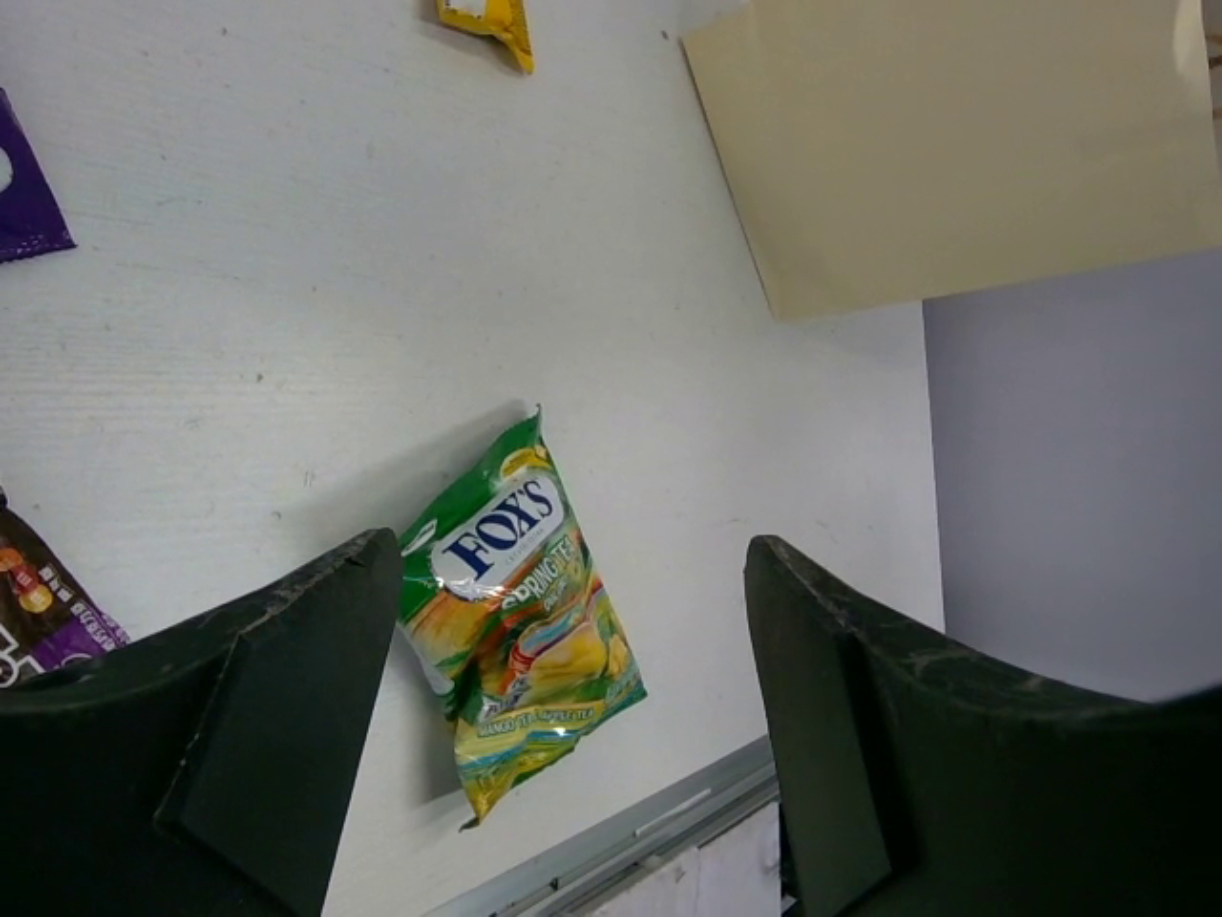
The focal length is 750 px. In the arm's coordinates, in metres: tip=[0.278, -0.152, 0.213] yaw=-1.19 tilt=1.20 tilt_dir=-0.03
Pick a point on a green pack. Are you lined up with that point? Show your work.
Green pack: pixel (516, 612)
Where the gripper would land if lowered straight down: (217, 556)
Error right in the picture ≈ 0.105 m
Error up in the picture ≈ -0.021 m
Picture right, in the arm's axes = (cos(yaw), sin(yaw)) = (cos(-1.19), sin(-1.19)) = (0.372, -0.928)
Picture up, in the arm's axes = (-sin(yaw), cos(yaw)) = (0.928, 0.372)
Move = error right × picture right + error up × picture up = 0.105 × (0.372, -0.928) + (-0.021) × (0.928, 0.372) = (0.020, -0.105) m
Target = tip + move = (0.278, -0.152) + (0.020, -0.105) = (0.298, -0.257) m
Length of the move = √(0.020² + (-0.105)²) = 0.107 m
Lined up (within 0.02 m)? 0.107 ≥ 0.02, so no
